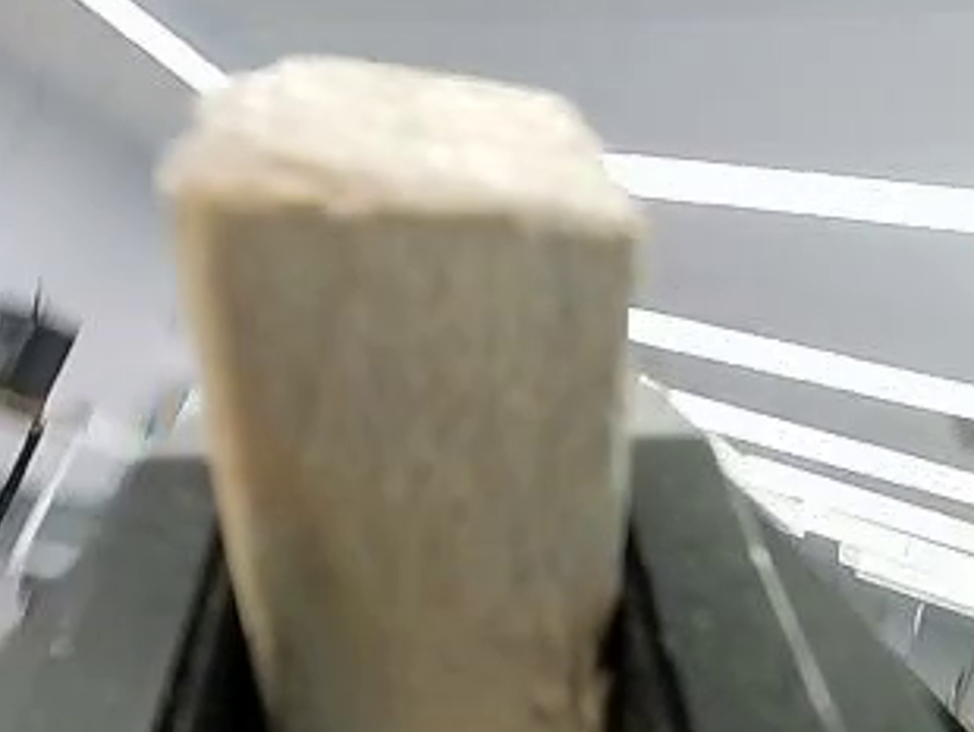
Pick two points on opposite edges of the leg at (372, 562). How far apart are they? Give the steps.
Real size: about 2.5 cm
Endpoints: (227, 562), (620, 562)
Size in the image = 620 - 227 = 393 px
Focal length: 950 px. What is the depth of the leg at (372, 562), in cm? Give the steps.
Distance from the camera = focal length * real size / size in the image = 950 * 2.5 / 393 = 6.0 cm
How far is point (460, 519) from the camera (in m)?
0.060
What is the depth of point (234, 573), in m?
0.063
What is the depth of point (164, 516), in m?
0.066
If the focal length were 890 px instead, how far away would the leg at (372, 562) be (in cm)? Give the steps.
Distance from the camera = focal length * real size / size in the image = 890 * 2.5 / 393 = 5.7 cm
